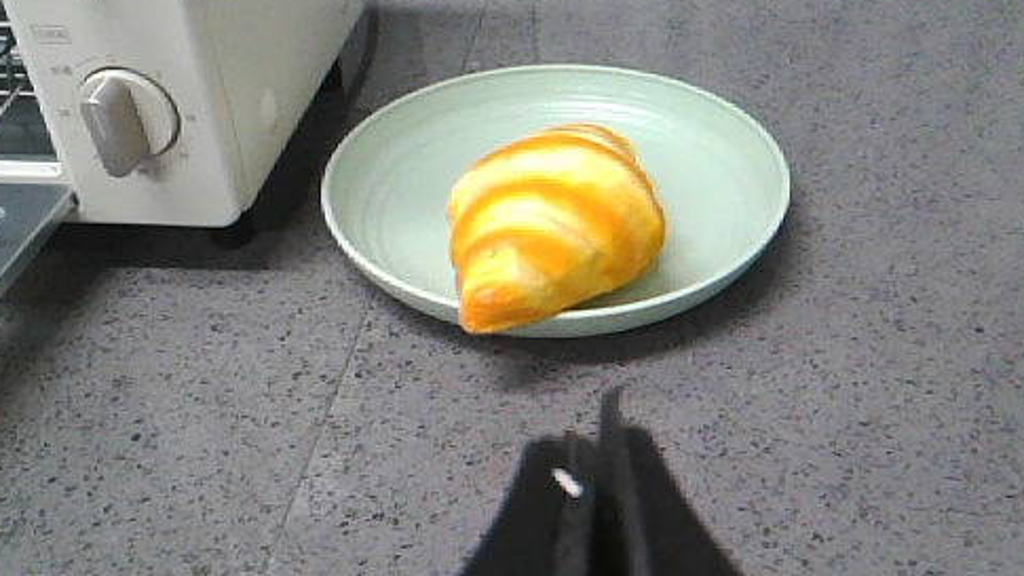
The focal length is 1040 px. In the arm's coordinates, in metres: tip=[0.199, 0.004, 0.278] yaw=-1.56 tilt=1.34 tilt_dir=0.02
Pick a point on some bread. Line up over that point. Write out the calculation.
Bread: at (552, 226)
Where the gripper would land: below the image
Error right in the image ≈ -0.016 m
Error up in the image ≈ 0.219 m
Image right, in the arm's axes = (cos(yaw), sin(yaw)) = (cos(-1.56), sin(-1.56)) = (0.011, -1.000)
Image up, in the arm's axes = (-sin(yaw), cos(yaw)) = (1.000, 0.011)
Move = error right × image right + error up × image up = -0.016 × (0.011, -1.000) + 0.219 × (1.000, 0.011) = (0.219, 0.018) m
Target = tip + move = (0.199, 0.004) + (0.219, 0.018) = (0.418, 0.022) m
Distance to move = √(0.219² + 0.018²) = 0.220 m
Already lined up (within 0.02 m)? 0.220 ≥ 0.02, so no
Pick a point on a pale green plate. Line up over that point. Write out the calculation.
Pale green plate: at (716, 161)
Where the gripper would land: below the image
Error right in the image ≈ 0.056 m
Error up in the image ≈ 0.333 m
Image right, in the arm's axes = (cos(yaw), sin(yaw)) = (cos(-1.56), sin(-1.56)) = (0.011, -1.000)
Image up, in the arm's axes = (-sin(yaw), cos(yaw)) = (1.000, 0.011)
Move = error right × image right + error up × image up = 0.056 × (0.011, -1.000) + 0.333 × (1.000, 0.011) = (0.334, -0.052) m
Target = tip + move = (0.199, 0.004) + (0.334, -0.052) = (0.533, -0.048) m
Distance to move = √(0.334² + (-0.052)²) = 0.338 m
Already lined up (within 0.02 m)? 0.338 ≥ 0.02, so no
